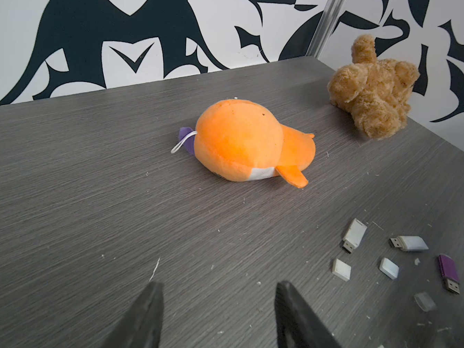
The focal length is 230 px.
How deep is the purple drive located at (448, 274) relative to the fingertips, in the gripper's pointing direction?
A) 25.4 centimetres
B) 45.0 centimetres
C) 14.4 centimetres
C)
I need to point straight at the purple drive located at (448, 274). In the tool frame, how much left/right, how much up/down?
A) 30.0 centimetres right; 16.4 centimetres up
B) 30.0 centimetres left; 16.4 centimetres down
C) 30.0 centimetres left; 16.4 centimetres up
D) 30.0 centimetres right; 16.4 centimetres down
D)
